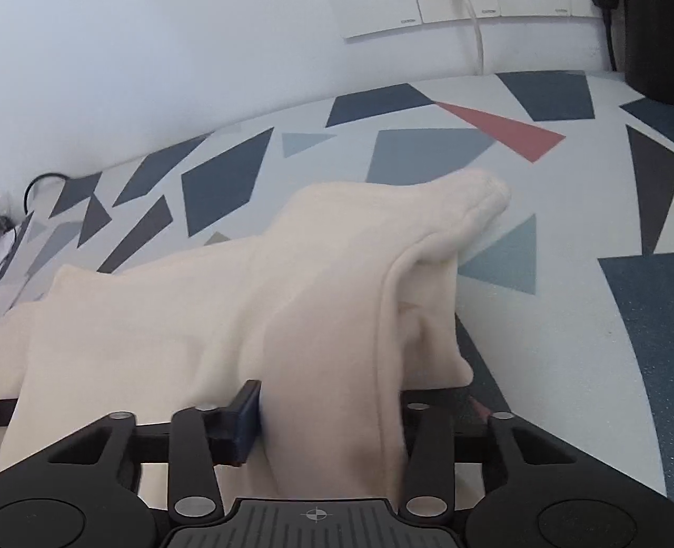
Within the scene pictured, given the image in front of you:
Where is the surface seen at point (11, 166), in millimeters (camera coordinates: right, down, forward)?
(-571, -206, 509)

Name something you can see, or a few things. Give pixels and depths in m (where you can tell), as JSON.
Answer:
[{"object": "table", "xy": [593, 105], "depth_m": 0.327}, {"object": "white cable", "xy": [475, 30]}]

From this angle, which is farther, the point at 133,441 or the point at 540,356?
the point at 540,356

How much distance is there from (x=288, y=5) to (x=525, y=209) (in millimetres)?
323

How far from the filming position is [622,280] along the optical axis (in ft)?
0.609

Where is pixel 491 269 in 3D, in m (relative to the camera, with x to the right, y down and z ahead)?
(0.086, -0.003, 0.210)

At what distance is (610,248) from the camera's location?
7.98 inches

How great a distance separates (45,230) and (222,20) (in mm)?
315

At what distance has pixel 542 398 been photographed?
0.505ft

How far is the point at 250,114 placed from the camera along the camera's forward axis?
0.446m

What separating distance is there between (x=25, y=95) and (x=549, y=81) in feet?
2.377

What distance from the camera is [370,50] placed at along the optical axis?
1.267 feet

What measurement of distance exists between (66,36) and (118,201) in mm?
286

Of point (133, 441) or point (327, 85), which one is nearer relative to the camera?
point (133, 441)

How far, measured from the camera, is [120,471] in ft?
0.199

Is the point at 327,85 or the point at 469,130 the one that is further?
the point at 327,85

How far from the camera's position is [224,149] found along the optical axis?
374 millimetres

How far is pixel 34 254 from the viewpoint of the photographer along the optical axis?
33.4cm
